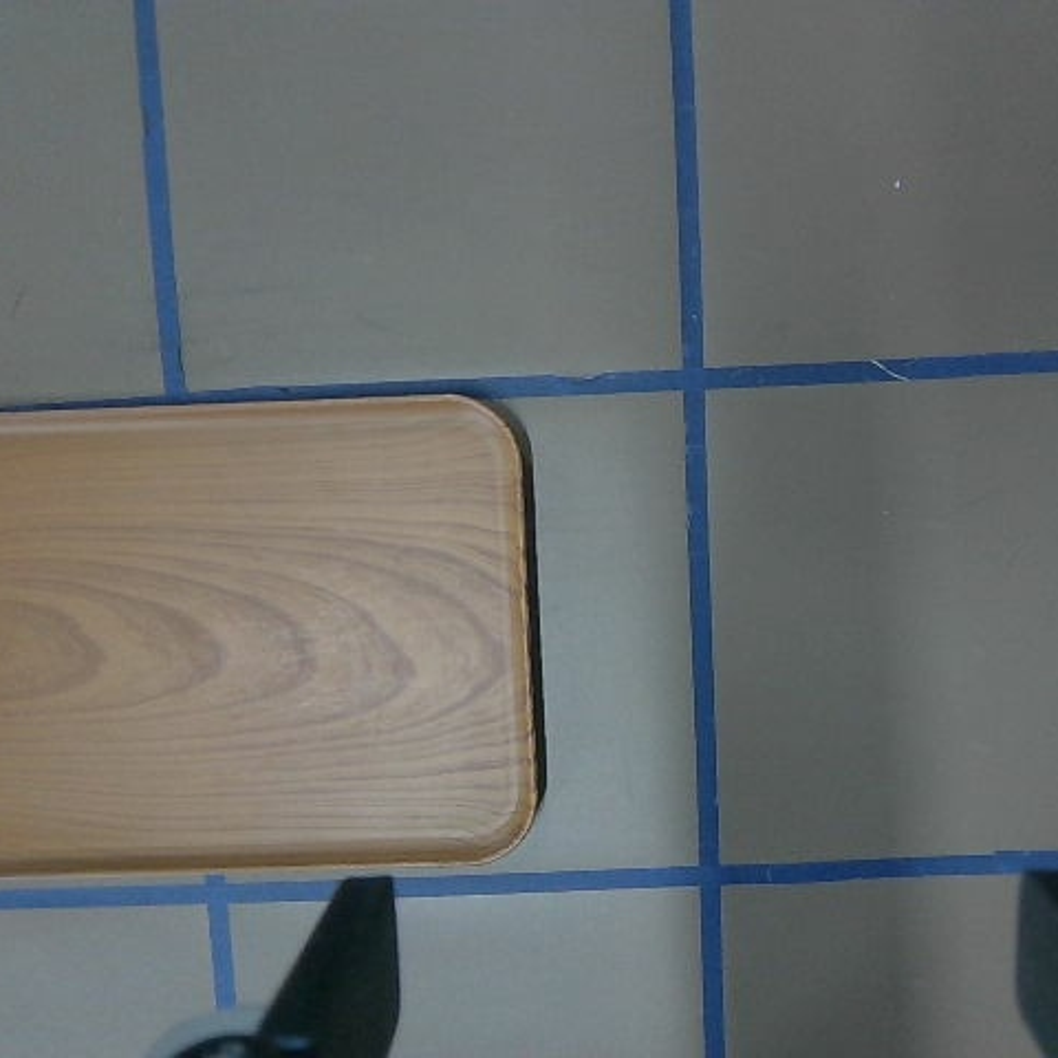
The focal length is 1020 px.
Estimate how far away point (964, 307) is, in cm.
47.4
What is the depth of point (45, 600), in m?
0.490
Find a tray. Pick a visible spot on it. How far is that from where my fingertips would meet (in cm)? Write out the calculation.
Where the fingertips would meet: at (699, 899), depth ~ 16.0 cm
Tray: at (221, 638), depth ~ 49.1 cm
Ahead = object depth - fingertip depth = 49.1 - 16.0 = 33.1 cm
Right of the fingertips ~ -20.4 cm
Down from the fingertips ~ -0.7 cm
Distance = sqrt(ahead**2 + right**2 + down**2) = sqrt(33.1**2 + (-20.4)**2 + (-0.7)**2) = 38.9 cm
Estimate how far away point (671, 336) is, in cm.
47.7
